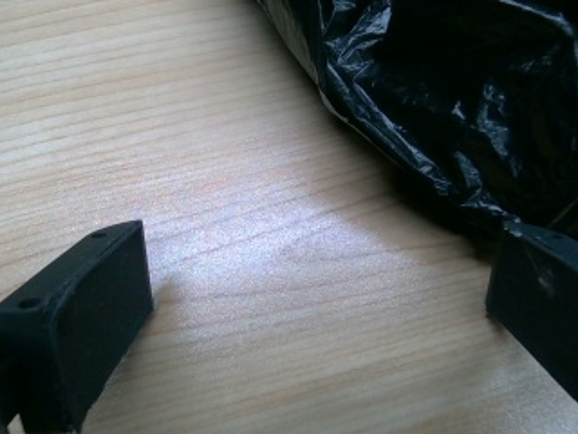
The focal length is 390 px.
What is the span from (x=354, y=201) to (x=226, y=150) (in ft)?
0.145

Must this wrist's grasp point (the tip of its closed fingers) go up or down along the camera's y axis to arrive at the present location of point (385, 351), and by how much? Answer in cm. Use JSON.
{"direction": "down", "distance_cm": 2.7}

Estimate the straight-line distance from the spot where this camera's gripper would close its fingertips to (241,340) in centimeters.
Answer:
3.4

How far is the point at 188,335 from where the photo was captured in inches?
3.98

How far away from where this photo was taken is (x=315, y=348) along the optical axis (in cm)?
10.1

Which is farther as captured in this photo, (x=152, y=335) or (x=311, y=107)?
(x=311, y=107)

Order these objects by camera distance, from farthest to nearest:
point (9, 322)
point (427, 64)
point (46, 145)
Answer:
point (46, 145)
point (427, 64)
point (9, 322)

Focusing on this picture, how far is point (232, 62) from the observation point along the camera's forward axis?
145 millimetres

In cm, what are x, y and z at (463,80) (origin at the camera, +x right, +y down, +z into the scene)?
(4.1, -3.2, 9.2)

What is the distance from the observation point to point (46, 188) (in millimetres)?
118

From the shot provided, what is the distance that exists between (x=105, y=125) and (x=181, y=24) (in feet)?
0.179

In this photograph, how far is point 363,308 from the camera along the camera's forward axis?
0.106 metres

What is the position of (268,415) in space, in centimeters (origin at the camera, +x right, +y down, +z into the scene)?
(-0.5, 4.7, 9.4)

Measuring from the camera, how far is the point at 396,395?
9.7 centimetres

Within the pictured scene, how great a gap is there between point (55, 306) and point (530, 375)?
10.6cm

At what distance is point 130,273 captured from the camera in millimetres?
81

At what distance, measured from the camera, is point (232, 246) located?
0.112 meters

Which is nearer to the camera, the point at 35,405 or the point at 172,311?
the point at 35,405

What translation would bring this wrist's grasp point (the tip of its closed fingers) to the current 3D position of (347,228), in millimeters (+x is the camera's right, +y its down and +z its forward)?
(10, -4, 3)

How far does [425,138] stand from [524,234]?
3.1 cm

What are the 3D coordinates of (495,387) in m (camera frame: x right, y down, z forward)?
(0.052, 0.043, 0.099)

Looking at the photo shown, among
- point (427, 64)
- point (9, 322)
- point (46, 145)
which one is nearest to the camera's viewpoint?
point (9, 322)

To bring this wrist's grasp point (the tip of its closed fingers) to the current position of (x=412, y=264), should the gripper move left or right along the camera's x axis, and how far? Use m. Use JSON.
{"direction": "right", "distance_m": 0.028}

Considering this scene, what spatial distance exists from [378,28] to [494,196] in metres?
0.049

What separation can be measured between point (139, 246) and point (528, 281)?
0.082m

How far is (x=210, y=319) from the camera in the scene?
103mm
